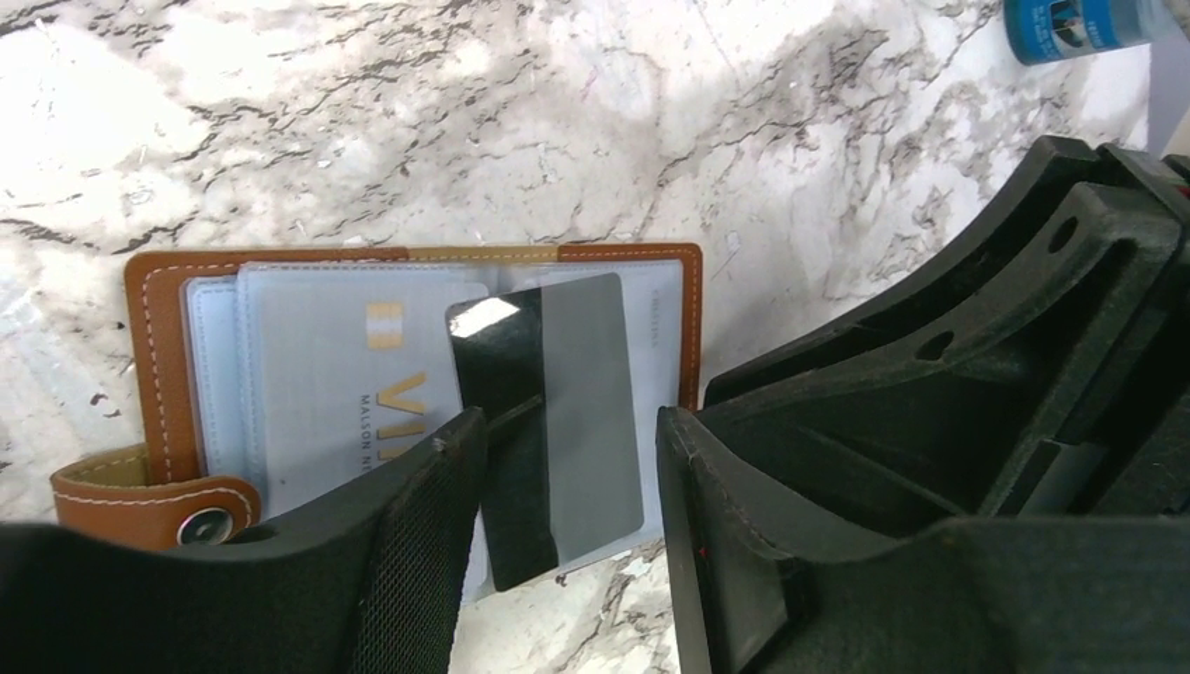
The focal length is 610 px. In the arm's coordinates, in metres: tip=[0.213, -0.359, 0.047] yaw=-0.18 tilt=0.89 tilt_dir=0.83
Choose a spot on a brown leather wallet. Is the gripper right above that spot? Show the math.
Brown leather wallet: at (134, 492)
Where the gripper would land: (526, 400)
Offset right in the picture ≈ -0.087 m
Offset up in the picture ≈ -0.003 m
Picture right, in the arm's axes = (cos(yaw), sin(yaw)) = (cos(-0.18), sin(-0.18)) = (0.984, -0.179)
Picture up, in the arm's axes = (-sin(yaw), cos(yaw)) = (0.179, 0.984)
Move = offset right × picture right + offset up × picture up = -0.087 × (0.984, -0.179) + (-0.003) × (0.179, 0.984) = (-0.086, 0.013) m
New position = tip + move = (0.213, -0.359) + (-0.086, 0.013) = (0.127, -0.346) m
Length of the move = √((-0.086)² + 0.013²) = 0.087 m
Lined up (within 0.02 m)? 0.087 ≥ 0.02, so no
